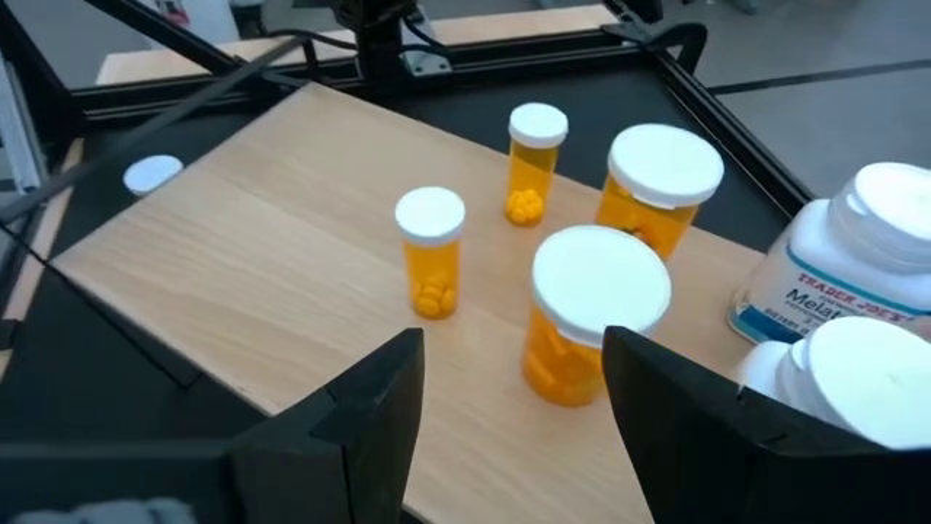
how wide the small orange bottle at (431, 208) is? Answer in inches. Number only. 0.8
